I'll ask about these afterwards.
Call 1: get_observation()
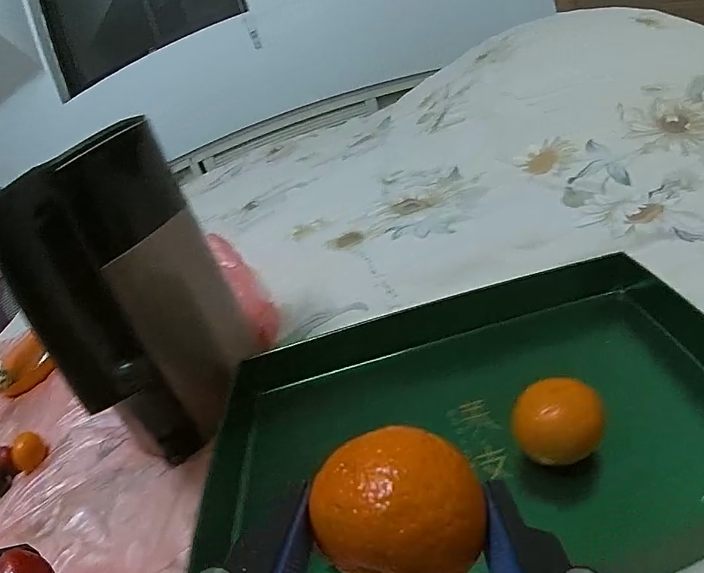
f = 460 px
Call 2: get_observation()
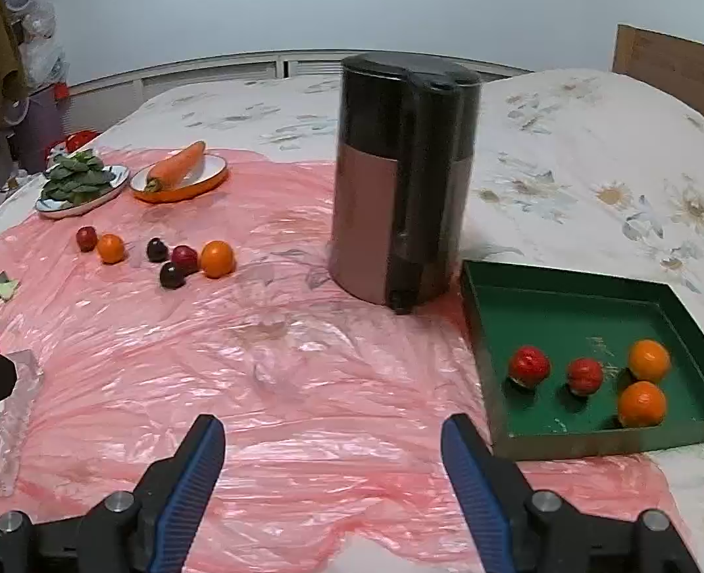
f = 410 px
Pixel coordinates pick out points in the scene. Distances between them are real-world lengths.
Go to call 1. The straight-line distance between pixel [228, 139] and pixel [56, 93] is 36.4 in.
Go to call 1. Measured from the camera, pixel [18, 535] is 10.4 in away.
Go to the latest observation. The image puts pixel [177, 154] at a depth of 24.9 in.
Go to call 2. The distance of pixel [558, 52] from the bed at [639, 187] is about 64.2 in.
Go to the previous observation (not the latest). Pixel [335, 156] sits 40.7 in from the camera.
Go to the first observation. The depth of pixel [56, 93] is 67.7 in.
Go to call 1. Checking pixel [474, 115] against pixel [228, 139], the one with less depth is pixel [474, 115].
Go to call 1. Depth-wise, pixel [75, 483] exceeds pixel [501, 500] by 8.4 in.
